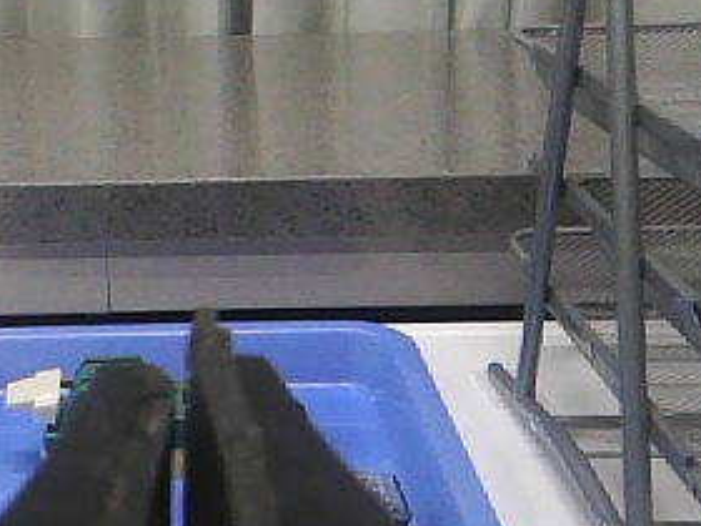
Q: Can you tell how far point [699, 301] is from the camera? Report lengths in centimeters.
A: 44.3 cm.
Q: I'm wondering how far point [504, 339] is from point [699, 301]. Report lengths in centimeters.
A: 31.5 cm.
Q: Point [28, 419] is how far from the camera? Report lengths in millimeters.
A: 625 mm.
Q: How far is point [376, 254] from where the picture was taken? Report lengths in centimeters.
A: 76.3 cm.
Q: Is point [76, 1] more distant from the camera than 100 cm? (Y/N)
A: Y.
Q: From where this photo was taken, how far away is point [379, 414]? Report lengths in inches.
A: 25.3 in.
